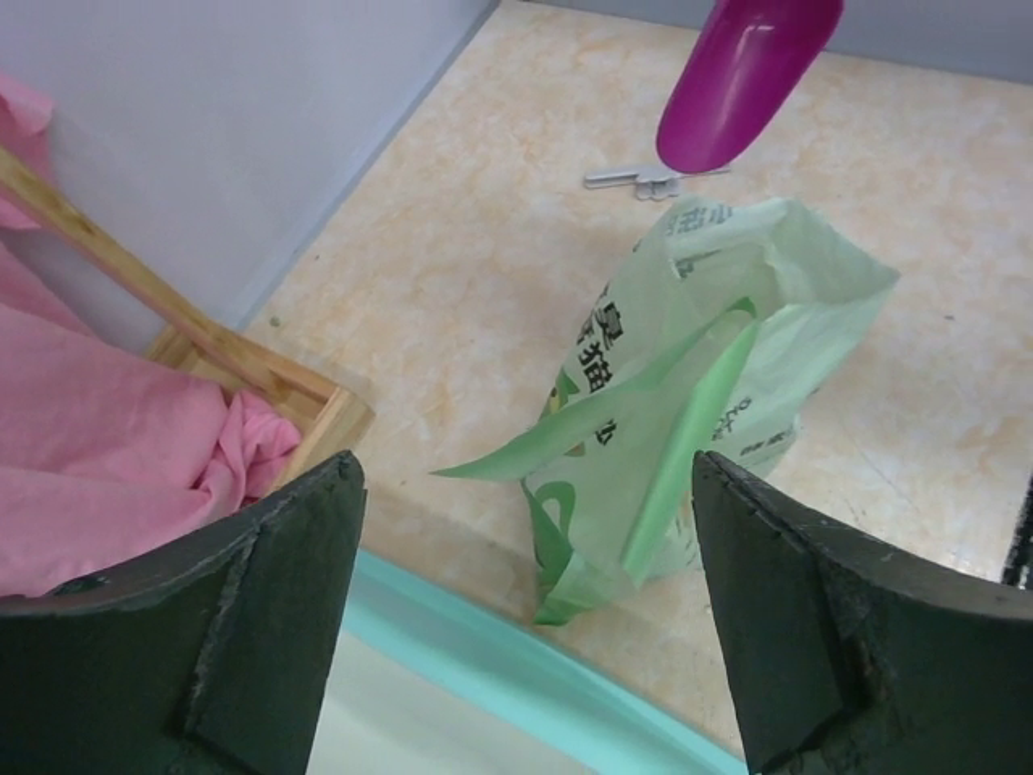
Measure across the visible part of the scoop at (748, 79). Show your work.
True size ≈ 5.3 cm
Edges: (696, 44), (781, 101)
Apparent size = √((781 − 696)² + (101 − 44)²) = 102 px
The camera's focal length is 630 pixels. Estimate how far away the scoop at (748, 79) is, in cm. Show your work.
Depth = focal length × true size ÷ apparent size = 630 × 5.3 ÷ 102 = 32.7 cm
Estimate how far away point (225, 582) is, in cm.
8.3
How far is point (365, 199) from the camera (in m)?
0.724
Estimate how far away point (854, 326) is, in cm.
29.5
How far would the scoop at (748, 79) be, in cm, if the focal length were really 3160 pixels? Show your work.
Depth = focal length × true size ÷ apparent size = 3160 × 5.3 ÷ 102 = 164.2 cm
